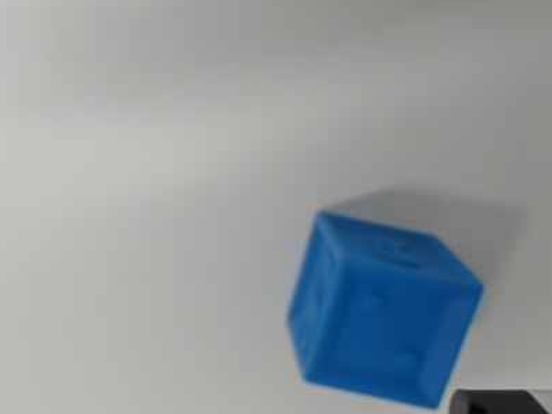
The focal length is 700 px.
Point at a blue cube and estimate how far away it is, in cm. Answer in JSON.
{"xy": [386, 301], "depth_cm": 26.5}
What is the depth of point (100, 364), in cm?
33.1
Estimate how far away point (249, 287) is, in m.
0.32
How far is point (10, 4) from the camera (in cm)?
28.0
